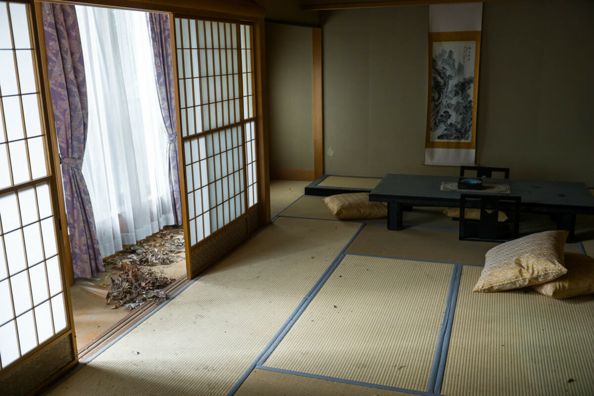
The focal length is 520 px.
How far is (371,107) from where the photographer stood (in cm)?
707

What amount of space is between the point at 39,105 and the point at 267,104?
295 cm

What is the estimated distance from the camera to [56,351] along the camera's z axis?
2.99 meters

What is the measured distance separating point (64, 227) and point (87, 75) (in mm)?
1332

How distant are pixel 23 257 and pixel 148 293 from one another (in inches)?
56.3

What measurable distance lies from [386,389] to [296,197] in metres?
4.18

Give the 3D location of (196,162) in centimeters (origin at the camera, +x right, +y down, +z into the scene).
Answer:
(-86, -30, 447)

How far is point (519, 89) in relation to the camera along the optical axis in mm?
6449

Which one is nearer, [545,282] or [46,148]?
[46,148]

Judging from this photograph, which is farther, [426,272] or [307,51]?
[307,51]

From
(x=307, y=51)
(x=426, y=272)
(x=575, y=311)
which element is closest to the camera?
(x=575, y=311)

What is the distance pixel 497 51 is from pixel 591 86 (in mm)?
1151

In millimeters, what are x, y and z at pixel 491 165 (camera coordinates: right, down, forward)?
(2501, -416, 6715)

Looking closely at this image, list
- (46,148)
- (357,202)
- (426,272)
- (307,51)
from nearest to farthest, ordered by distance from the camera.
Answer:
(46,148) → (426,272) → (357,202) → (307,51)

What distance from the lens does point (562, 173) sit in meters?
6.50

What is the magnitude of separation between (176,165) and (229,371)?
3.09 metres

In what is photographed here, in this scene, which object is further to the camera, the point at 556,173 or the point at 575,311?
the point at 556,173

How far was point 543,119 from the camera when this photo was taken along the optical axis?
253 inches

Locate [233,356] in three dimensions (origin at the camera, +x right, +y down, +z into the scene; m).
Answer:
(-0.38, 0.96, 3.17)

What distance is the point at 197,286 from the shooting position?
419 centimetres

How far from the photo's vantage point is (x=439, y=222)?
5621 millimetres

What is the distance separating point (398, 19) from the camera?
6719 millimetres

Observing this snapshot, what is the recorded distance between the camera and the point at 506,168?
233 inches
